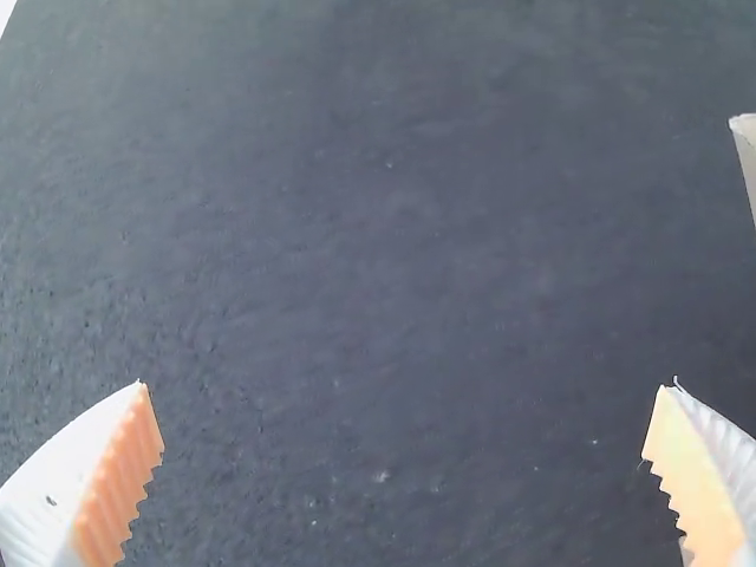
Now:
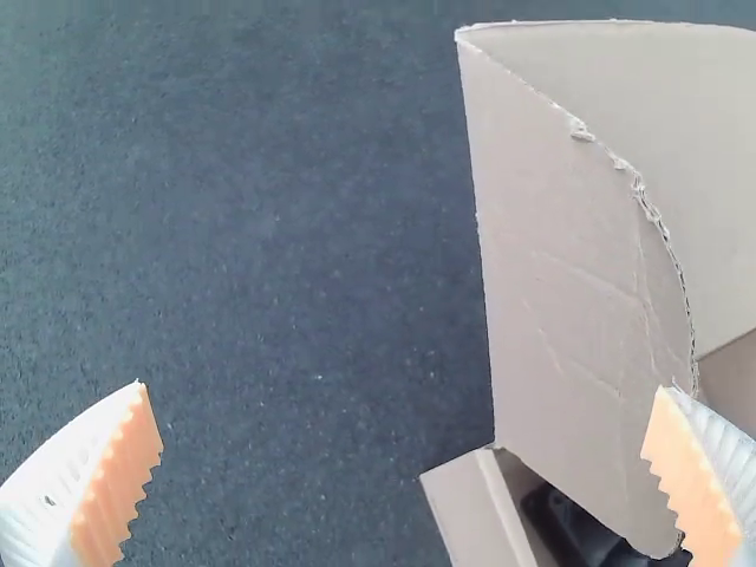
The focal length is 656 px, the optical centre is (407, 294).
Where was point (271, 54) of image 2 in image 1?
[529, 105]
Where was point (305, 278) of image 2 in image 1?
[582, 339]
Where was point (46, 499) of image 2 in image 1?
on the gripper
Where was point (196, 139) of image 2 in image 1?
[462, 190]
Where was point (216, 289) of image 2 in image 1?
[492, 349]
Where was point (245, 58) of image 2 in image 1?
[503, 107]
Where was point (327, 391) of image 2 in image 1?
[602, 455]
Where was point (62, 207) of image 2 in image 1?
[312, 252]
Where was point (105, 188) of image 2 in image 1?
[364, 235]
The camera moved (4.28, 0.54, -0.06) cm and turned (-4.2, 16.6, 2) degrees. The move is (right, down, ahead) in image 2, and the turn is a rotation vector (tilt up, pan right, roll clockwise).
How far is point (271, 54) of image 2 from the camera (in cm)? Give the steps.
Same point in image 1: (529, 105)
Lens distortion: too large to triangulate
Depth by eye ≈ 35.4 cm
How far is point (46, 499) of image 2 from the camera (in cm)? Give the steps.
Same point in image 1: it moves with the camera, so can't triangulate
Depth by eye ≈ 8.6 cm
